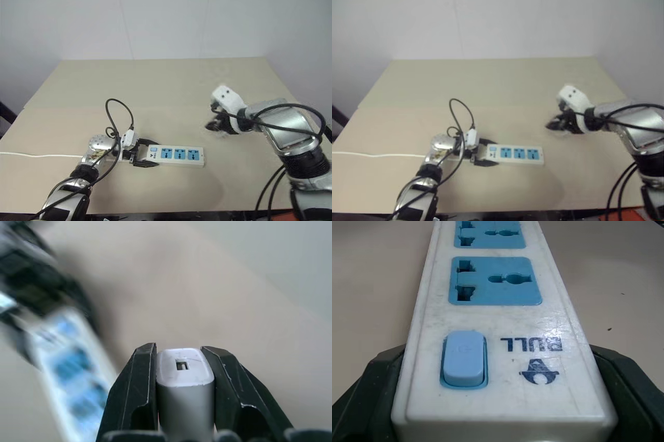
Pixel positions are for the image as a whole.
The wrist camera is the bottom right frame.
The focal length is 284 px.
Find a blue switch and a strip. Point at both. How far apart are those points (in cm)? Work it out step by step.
Blue switch: at (465, 360), depth ≈ 7.6 cm
Strip: at (498, 300), depth ≈ 10.1 cm
Offset across the image ≈ 2.2 cm
Depth offset = 10.1 − 7.6 = 2.5 cm
Distance = √(offset across the image² + depth offset²) = √(2.2² + 2.5²) = 3.3 cm
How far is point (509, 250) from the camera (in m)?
0.128
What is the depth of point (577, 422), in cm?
6.8
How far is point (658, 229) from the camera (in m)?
0.227
